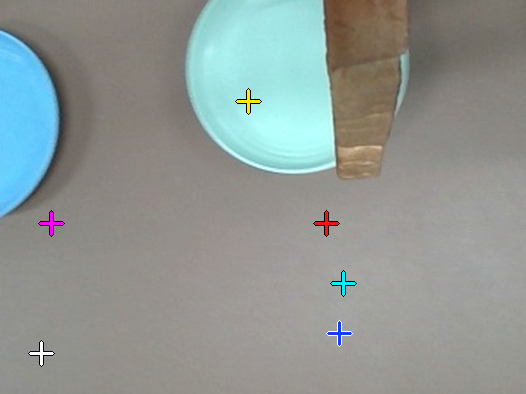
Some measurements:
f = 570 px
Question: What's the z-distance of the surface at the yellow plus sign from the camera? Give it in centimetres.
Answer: 53 cm

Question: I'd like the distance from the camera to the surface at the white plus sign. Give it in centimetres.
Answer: 58 cm

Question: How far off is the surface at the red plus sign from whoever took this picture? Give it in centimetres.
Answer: 52 cm

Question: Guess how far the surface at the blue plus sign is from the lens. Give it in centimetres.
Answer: 51 cm

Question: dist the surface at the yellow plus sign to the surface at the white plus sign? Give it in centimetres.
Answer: 31 cm

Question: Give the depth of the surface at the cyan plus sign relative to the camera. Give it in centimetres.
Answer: 51 cm

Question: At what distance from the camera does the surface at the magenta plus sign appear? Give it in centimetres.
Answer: 58 cm

